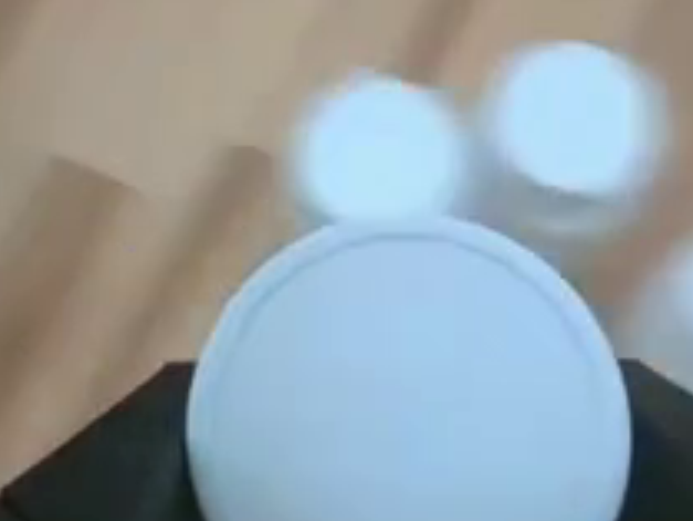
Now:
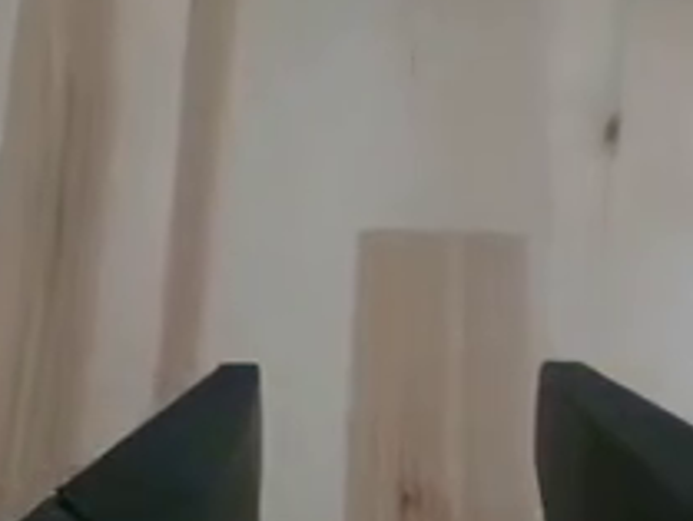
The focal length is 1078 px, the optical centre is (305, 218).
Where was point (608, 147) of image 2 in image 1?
out of view
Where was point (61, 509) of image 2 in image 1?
on the gripper
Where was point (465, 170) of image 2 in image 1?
out of view
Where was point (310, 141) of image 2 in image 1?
hidden
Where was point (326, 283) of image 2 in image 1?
out of view
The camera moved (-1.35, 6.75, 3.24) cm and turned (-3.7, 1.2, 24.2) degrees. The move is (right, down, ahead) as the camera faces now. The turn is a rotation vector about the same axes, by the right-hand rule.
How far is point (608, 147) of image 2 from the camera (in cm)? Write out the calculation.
Match in image 1: out of view, so can't triangulate
Estimated depth ≈ 24.1 cm
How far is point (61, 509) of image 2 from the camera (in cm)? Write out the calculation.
Match in image 1: it moves with the camera, so can't triangulate
Estimated depth ≈ 7.2 cm
